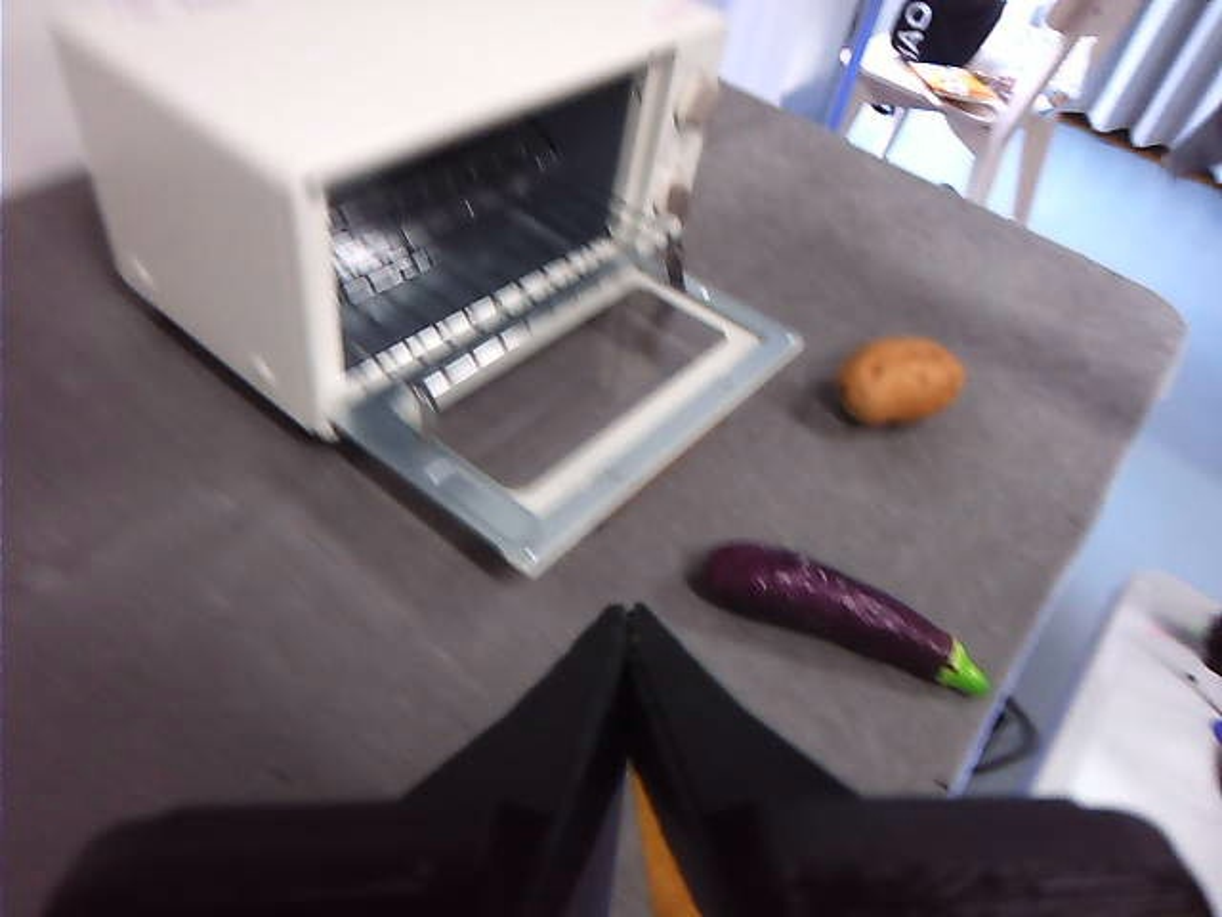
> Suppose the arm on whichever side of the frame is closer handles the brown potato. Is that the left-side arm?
No.
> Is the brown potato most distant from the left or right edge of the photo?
Left.
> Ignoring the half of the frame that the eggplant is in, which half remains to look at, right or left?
Left.
